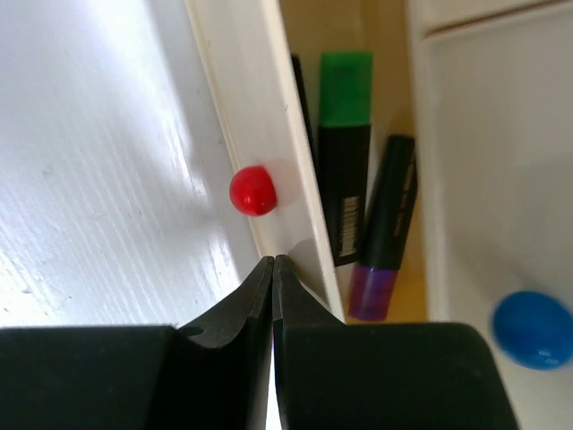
Could you check which is nearer to the camera, the highlighter at [380, 253] or the small red knob?
small red knob

Before I do anything, I need to know how wide the green cap is. [centimeters]
2.3

What's the distance to the green cap from the camera position (centimeters)?
15.5

In the real world, how wide is the small red knob (centimeters)?
1.7

